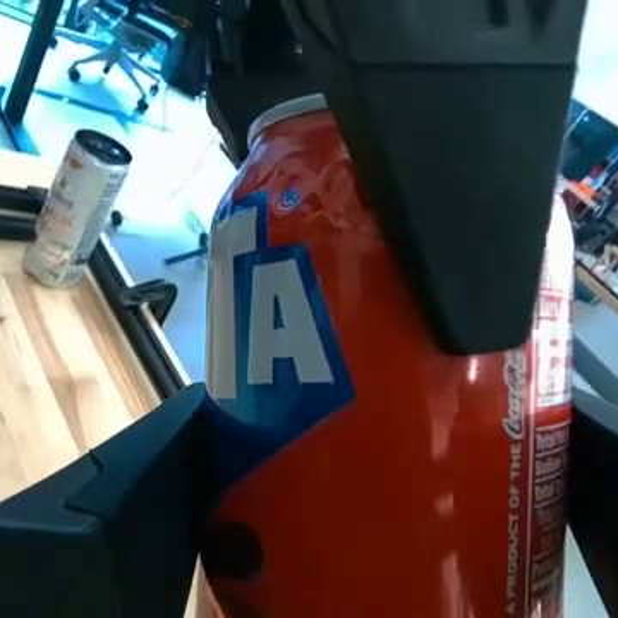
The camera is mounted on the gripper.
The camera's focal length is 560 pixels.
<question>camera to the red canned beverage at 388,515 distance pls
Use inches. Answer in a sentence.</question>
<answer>Seen from the camera, the red canned beverage at 388,515 lies at a depth of 2.8 inches.</answer>
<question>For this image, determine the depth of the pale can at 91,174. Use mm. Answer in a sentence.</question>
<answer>The pale can at 91,174 lies at roughly 520 millimetres from the camera.</answer>
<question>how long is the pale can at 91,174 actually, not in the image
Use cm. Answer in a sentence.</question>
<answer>The longest visible dimension of the pale can at 91,174 is 16.2 centimetres.</answer>
